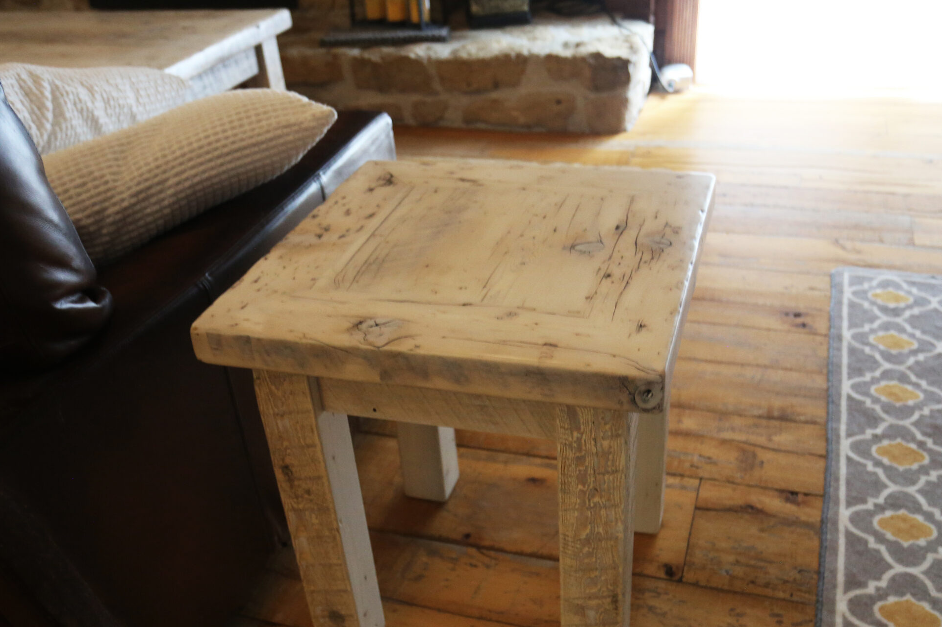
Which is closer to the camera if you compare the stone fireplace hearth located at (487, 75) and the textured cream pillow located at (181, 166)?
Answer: textured cream pillow
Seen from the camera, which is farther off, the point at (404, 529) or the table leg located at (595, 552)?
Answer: point at (404, 529)
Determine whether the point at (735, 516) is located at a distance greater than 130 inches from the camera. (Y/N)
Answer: N
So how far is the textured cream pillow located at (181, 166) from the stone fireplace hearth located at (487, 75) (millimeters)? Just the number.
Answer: 2358
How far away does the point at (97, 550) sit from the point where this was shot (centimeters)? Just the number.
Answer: 138.0
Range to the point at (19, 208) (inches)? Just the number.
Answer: 48.6
